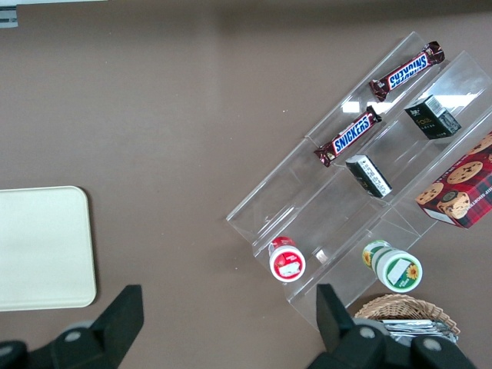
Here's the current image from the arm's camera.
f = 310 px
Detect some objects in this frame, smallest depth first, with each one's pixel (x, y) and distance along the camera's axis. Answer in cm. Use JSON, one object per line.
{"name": "white green canister", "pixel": [400, 270], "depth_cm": 38.1}
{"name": "white bottle red cap", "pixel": [287, 263], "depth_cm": 41.6}
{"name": "black small box", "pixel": [364, 170], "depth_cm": 45.7}
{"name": "black small box", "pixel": [434, 120], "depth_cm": 47.3}
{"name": "brown candy bar", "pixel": [329, 151], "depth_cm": 53.6}
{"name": "clear plastic tray", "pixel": [330, 218], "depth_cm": 62.0}

